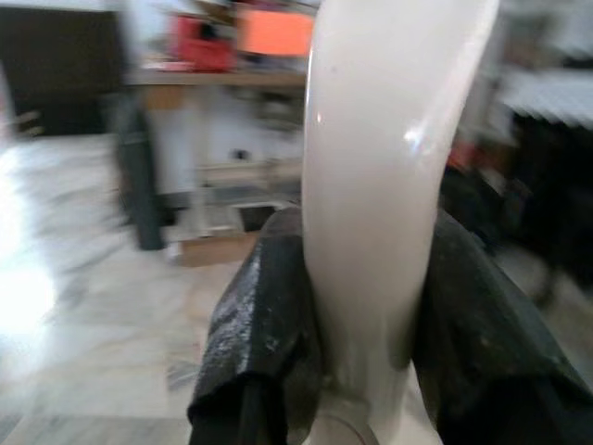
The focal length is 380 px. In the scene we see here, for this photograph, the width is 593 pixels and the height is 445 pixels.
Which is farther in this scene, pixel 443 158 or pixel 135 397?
pixel 135 397

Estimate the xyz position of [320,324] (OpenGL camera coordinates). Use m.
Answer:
(0.004, -0.018, -0.064)

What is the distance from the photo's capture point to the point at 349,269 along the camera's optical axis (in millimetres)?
59

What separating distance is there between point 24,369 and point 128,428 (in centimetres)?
34.8

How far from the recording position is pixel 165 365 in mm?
993

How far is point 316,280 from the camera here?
0.06 meters

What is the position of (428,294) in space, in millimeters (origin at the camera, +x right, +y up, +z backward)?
(22, -13, -62)

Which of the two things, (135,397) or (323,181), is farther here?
(135,397)

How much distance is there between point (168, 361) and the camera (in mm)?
1006

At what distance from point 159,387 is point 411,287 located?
1.03 meters

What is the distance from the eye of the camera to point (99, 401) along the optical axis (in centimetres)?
89.3

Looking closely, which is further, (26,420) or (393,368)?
(26,420)

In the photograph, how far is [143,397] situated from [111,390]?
8.3 centimetres

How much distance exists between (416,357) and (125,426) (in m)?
0.99

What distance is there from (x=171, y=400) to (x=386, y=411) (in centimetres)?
98.0

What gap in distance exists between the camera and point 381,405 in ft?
0.24

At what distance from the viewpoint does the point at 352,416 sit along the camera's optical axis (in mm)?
71

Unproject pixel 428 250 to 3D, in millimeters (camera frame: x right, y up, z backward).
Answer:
(22, -6, -63)

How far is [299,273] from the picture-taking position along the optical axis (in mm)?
62

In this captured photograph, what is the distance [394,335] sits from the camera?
0.06 m

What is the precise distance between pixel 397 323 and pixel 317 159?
0.03 m
